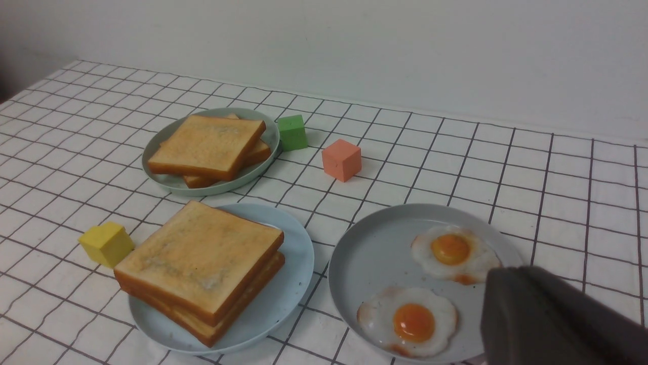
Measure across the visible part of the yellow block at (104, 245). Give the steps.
Actual size ≈ 5.3 cm
Edge pixels: (90, 258), (124, 228)
Apparent size = sqrt((124 - 90)^2 + (258 - 228)^2) = 45 px
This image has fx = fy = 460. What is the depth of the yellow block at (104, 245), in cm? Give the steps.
Depth = focal length * actual size / apparent size = 460 * 5.3 / 45 = 54.2 cm
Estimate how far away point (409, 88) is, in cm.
68.0
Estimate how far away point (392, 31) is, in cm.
63.3
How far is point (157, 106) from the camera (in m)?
0.800
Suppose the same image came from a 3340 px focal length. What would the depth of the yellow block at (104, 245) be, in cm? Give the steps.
Depth = focal length * actual size / apparent size = 3340 * 5.3 / 45 = 393.4 cm
